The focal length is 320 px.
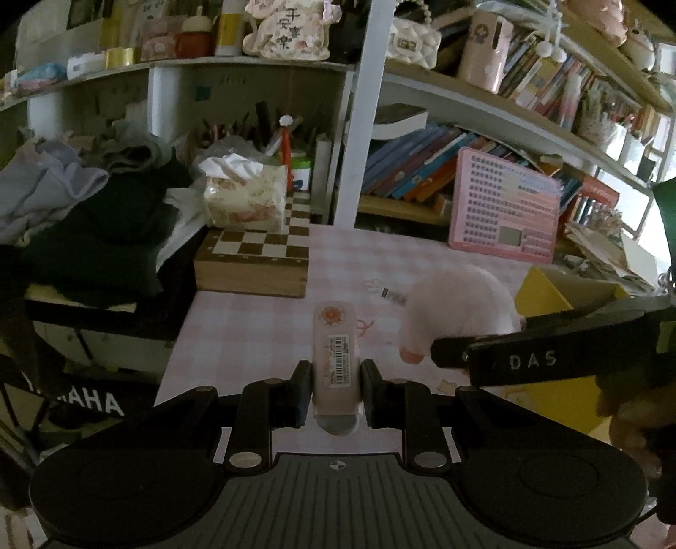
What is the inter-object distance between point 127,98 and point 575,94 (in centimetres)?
113.6

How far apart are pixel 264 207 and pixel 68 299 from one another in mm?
291

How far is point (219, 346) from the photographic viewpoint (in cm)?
31.6

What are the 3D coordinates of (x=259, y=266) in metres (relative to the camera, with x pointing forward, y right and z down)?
(0.370, -0.096, -0.030)

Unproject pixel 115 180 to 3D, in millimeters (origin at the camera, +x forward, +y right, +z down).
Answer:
(357, -331, -164)

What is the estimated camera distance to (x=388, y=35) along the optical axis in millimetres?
385

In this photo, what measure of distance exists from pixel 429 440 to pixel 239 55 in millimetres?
621

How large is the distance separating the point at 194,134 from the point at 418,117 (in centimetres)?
51.2

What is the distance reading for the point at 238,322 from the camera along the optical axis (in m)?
0.351

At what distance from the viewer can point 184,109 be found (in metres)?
0.615

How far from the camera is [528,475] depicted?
0.048 meters

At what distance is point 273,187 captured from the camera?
15.57 inches

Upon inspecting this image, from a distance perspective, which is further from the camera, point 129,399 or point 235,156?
point 129,399

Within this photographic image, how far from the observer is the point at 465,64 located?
0.439m

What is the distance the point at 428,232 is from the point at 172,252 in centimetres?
54.0

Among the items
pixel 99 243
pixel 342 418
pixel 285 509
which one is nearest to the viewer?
pixel 285 509

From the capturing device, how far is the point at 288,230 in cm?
44.6

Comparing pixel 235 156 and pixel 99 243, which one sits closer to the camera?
pixel 99 243

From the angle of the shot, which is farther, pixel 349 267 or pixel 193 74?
pixel 193 74

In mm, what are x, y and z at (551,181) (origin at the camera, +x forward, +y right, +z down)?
(610, 513, -268)

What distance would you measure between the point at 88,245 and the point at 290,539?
1.340 feet

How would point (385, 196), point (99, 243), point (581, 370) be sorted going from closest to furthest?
point (581, 370) < point (99, 243) < point (385, 196)

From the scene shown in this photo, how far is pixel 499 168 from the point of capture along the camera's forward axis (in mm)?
585
